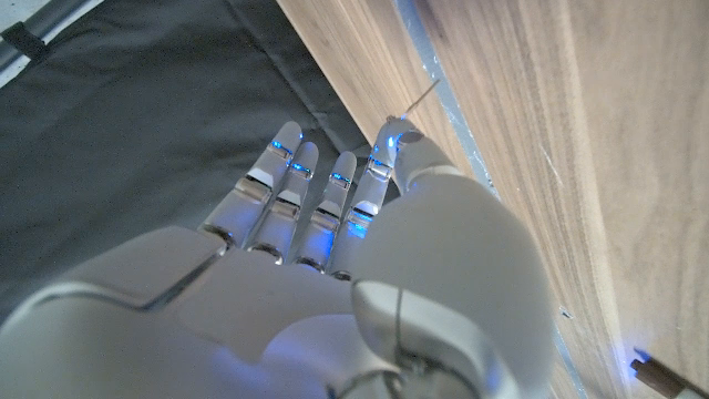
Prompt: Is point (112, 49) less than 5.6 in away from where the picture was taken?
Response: no

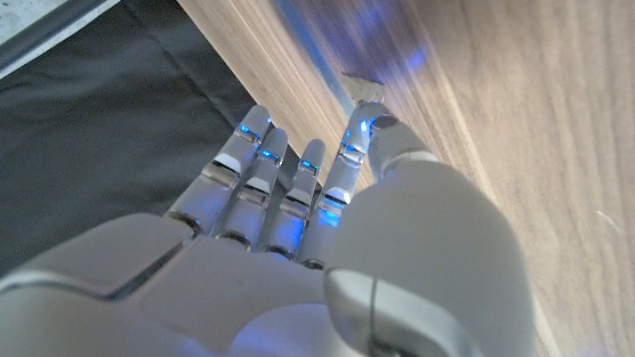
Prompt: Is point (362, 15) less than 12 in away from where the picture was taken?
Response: yes

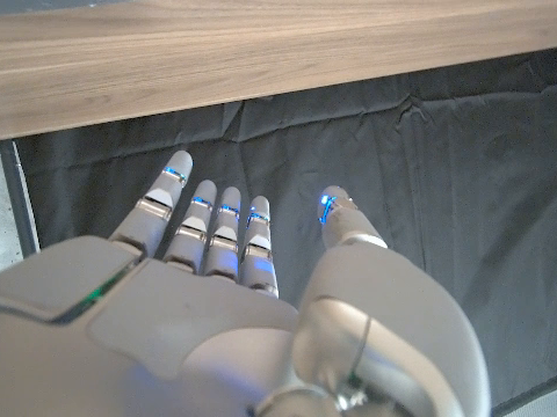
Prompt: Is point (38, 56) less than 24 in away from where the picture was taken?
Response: yes

